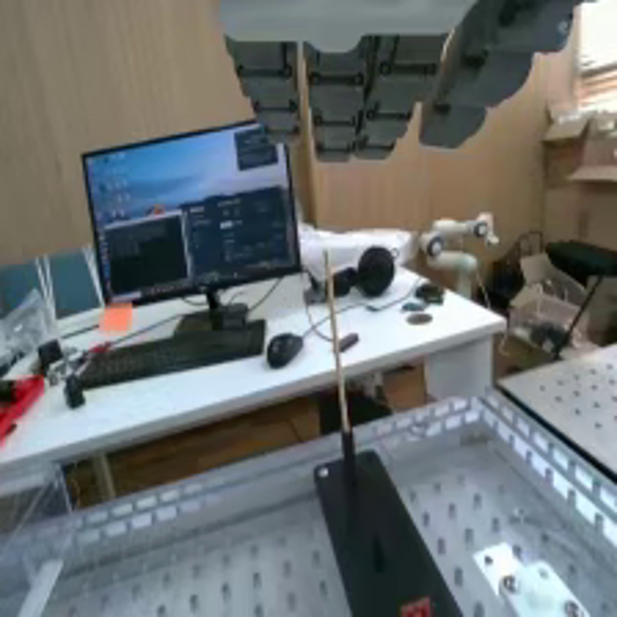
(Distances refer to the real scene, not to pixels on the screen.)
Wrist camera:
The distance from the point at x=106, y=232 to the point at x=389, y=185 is 196.8 centimeters.
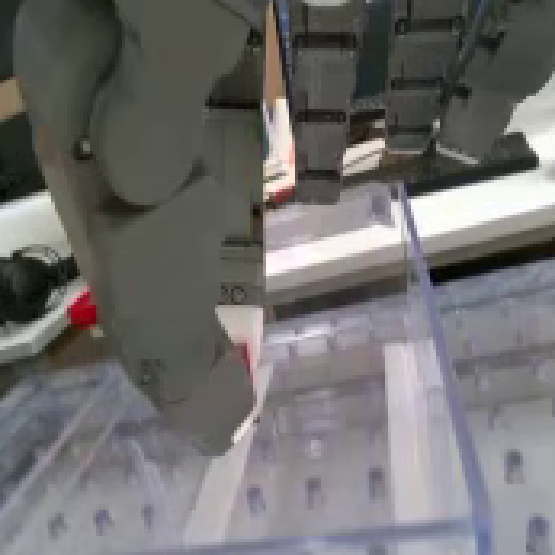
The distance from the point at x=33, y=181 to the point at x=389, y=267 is 101.4 centimeters.
